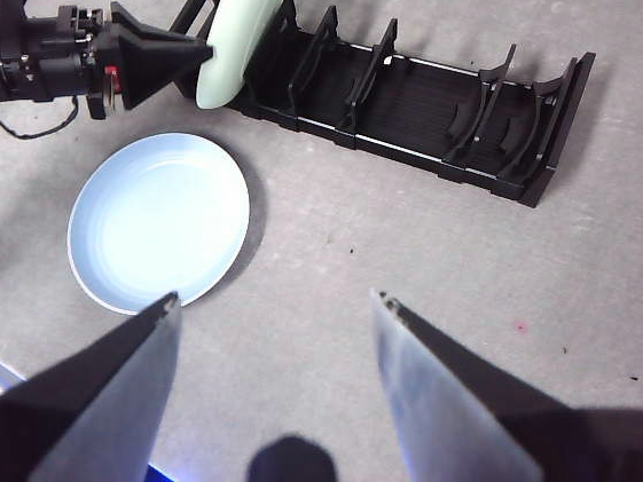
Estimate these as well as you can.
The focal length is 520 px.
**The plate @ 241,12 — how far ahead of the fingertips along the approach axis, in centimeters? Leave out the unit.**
33.6

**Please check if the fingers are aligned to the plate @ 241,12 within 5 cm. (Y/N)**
N

